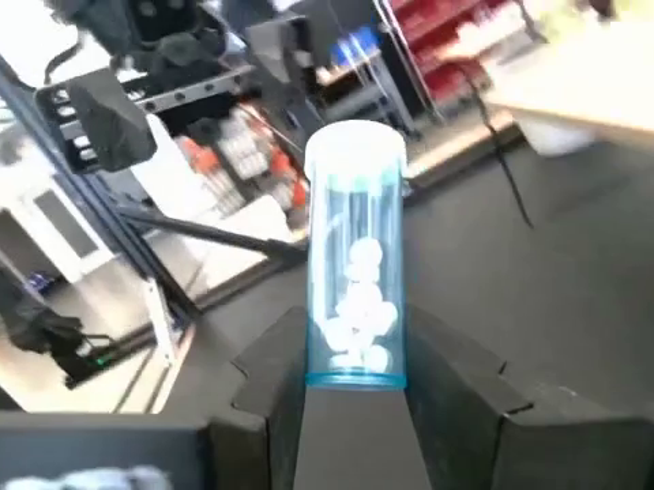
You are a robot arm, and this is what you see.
(1) depth from camera for the teal bottle
I need it in centimeters.
Solution: 10.3 centimetres
(2) I'd like the distance from the camera to the spot at column 322, row 266. I need it in centimeters.
Solution: 10.6 centimetres
(3) Check whether the spot at column 360, row 198 lies at a greater depth than the spot at column 549, row 308.
Solution: no
